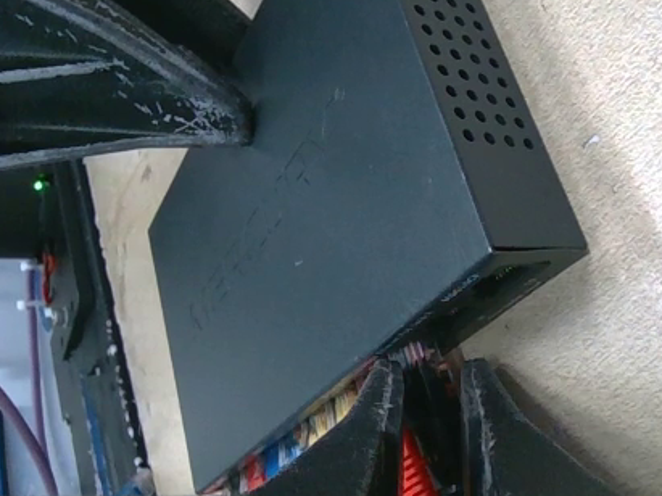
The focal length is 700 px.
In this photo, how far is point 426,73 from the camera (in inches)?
5.05

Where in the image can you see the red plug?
(417, 466)

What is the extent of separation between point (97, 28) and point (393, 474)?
12.8cm

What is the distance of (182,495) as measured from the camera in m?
0.318

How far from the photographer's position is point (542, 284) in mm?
132

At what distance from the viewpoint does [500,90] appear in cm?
13.5

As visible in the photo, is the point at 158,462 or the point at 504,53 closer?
the point at 504,53

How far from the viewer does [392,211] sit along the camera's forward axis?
5.33 inches

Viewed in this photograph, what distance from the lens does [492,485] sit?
0.256 ft

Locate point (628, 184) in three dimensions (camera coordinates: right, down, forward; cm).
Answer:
(5.2, -1.1, 11.6)

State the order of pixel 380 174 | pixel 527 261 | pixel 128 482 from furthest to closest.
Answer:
pixel 128 482 > pixel 380 174 > pixel 527 261

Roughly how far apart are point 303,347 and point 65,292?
1.125 ft

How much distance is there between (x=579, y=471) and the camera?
8.2 centimetres

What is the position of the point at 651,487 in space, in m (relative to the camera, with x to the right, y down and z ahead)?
(0.055, 0.041, 0.111)

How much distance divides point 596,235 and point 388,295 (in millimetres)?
41

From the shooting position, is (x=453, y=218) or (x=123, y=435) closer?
(x=453, y=218)

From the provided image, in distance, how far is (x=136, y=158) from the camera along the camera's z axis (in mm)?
378

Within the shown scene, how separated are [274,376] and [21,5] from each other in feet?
0.336
